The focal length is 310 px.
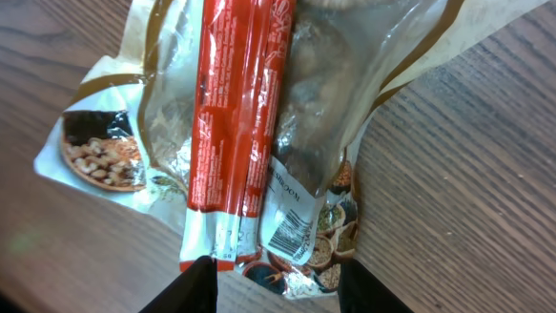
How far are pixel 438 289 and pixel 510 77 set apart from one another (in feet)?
0.331

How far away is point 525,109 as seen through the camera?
0.394 ft

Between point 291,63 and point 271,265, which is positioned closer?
point 291,63

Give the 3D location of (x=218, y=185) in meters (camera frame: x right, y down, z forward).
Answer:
(-0.022, 0.011, 0.114)

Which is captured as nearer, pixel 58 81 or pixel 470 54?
pixel 470 54

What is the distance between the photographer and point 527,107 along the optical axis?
120 millimetres

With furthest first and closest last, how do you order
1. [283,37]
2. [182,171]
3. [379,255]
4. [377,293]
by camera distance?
[379,255] > [182,171] > [283,37] > [377,293]

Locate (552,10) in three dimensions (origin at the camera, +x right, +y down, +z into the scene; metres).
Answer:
(0.099, -0.053, 0.110)

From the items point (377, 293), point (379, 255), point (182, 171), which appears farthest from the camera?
point (379, 255)

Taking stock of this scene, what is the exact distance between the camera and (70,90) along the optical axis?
0.550 feet

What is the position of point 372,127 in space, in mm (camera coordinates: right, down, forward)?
(42, -13, 136)

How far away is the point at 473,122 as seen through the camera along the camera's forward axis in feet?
0.413

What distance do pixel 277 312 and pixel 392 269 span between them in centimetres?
7.0

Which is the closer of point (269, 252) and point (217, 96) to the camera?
point (217, 96)

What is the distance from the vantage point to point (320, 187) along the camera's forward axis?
121mm

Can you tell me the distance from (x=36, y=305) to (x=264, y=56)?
10.14 inches

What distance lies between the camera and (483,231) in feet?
0.447

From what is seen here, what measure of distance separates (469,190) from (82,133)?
0.563ft

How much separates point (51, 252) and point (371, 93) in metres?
0.226

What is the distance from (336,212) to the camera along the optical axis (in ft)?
0.418

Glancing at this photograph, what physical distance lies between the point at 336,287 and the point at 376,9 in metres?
0.117

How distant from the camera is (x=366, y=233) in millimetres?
150

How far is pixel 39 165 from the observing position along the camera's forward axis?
0.130 meters
